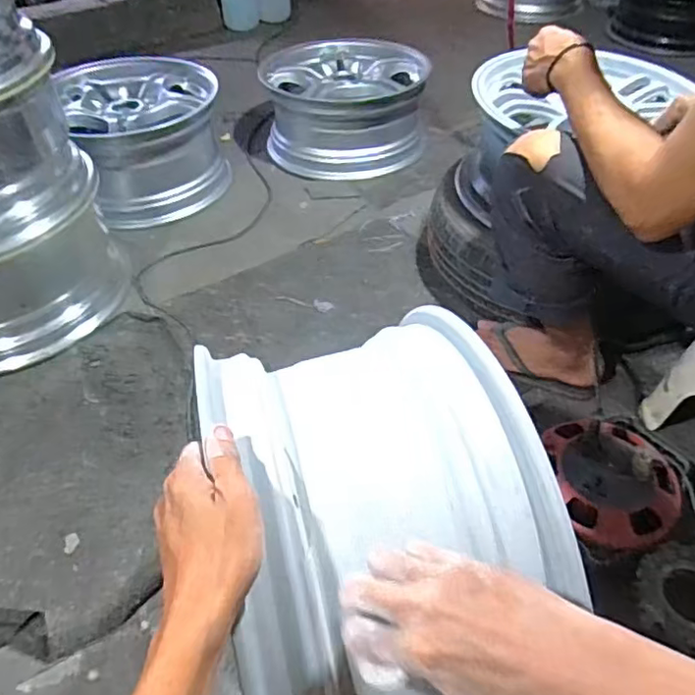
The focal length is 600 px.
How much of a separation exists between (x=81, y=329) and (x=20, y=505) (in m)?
0.387

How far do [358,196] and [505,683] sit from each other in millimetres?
1234

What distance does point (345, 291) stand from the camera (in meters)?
1.228

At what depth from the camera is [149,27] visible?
227.7 centimetres

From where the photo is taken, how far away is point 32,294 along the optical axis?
1116mm

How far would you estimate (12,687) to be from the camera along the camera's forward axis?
71.9 cm

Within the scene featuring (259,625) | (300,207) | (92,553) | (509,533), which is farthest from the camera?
(300,207)

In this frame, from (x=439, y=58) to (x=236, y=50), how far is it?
847 millimetres

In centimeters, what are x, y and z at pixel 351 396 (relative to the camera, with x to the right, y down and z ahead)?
(0.4, 4.1, 50.1)

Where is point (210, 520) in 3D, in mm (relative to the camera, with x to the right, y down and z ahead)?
(-81, 103, 354)

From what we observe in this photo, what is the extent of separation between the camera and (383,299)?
119.8cm

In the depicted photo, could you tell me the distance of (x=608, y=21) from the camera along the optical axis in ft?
7.208

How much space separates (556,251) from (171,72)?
1177 millimetres

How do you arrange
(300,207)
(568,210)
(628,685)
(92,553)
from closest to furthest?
(628,685), (568,210), (92,553), (300,207)

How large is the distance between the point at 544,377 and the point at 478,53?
134.1cm

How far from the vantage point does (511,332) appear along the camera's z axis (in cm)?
107.4

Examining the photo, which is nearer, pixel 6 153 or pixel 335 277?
pixel 6 153

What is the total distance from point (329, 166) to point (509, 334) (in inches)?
28.73

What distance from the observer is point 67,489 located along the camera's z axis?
2.991 feet

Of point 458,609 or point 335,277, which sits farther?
point 335,277

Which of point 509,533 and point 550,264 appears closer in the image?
point 509,533

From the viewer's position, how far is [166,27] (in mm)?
2275

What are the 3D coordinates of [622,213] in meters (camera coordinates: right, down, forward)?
(0.317, -0.154, 0.688)
